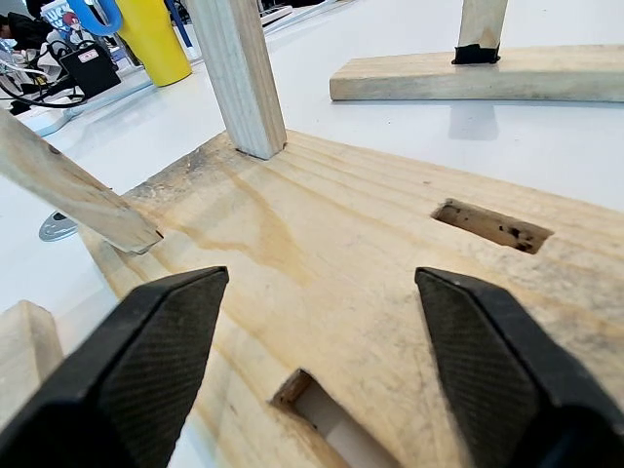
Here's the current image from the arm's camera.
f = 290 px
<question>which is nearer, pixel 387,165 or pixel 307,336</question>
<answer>Pixel 307,336</answer>
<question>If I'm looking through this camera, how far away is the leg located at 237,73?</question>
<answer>Approximately 6.8 in</answer>
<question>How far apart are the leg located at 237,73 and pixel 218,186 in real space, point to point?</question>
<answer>Approximately 2.6 in</answer>
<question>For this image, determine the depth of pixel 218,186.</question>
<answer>Approximately 7.4 in</answer>
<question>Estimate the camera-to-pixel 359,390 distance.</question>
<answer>Approximately 3.4 in</answer>
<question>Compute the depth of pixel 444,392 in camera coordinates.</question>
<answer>Approximately 3.0 in</answer>
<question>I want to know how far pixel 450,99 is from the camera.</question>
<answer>Approximately 8.6 in</answer>
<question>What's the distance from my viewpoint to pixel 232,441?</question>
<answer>Approximately 3.4 in</answer>
